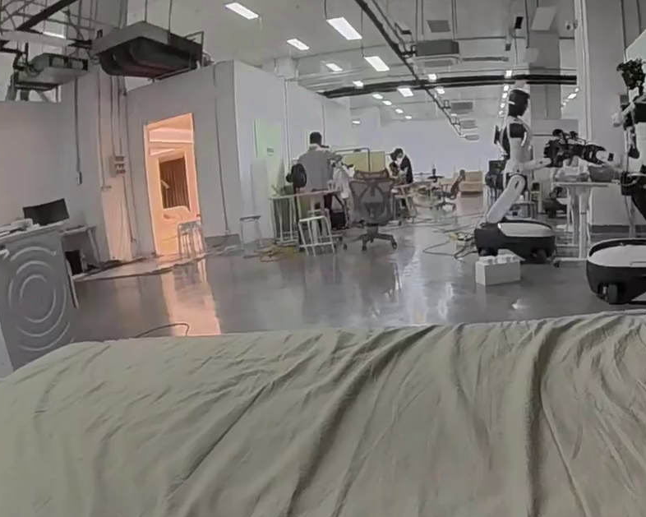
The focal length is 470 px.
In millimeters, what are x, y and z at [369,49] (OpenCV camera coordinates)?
(599, -3625, 7722)

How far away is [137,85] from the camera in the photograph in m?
7.832

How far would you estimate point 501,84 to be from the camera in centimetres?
675.1

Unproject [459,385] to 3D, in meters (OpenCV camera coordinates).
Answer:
(0.208, 0.196, 0.682)

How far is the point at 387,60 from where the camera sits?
25.042 ft

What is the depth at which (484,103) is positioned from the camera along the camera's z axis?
6797 millimetres

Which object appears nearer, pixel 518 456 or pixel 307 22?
pixel 518 456

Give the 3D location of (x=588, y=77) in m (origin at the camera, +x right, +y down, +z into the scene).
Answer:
(3.138, -2.438, 5.002)

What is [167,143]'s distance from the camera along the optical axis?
791.1cm

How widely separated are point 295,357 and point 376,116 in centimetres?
698.7

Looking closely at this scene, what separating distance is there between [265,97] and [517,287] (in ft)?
19.747

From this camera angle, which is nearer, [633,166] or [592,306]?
[633,166]

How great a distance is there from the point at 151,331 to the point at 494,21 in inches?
281.55

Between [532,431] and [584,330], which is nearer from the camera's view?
[532,431]

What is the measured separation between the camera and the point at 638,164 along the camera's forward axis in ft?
7.220

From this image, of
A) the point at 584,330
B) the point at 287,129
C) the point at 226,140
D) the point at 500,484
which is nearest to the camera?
the point at 500,484

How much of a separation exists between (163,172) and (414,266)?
5.438 meters

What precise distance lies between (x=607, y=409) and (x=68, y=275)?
298.2cm

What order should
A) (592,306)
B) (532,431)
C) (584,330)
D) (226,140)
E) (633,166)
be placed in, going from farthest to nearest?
(226,140)
(592,306)
(633,166)
(584,330)
(532,431)

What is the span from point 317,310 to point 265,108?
17.423ft

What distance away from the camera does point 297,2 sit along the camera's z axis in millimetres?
7288

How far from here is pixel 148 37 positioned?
6.321 meters

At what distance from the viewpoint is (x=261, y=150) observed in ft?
25.247
